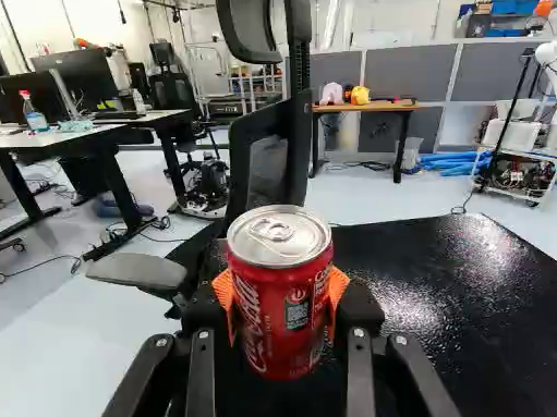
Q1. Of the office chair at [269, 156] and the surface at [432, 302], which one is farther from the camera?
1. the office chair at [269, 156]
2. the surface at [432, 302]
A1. 1.

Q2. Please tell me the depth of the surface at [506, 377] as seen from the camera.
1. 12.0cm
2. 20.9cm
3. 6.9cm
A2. 2.

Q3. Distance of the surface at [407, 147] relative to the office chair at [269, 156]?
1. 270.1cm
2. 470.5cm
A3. 1.

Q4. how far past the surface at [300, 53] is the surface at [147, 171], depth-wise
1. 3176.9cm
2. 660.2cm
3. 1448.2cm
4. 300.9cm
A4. 4.

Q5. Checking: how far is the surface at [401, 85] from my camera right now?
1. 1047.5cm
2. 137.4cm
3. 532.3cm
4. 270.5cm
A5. 4.

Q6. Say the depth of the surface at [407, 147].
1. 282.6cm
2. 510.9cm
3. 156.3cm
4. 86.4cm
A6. 1.

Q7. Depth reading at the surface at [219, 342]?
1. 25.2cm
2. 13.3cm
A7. 2.

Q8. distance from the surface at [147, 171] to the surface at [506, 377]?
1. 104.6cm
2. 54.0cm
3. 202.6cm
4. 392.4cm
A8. 4.

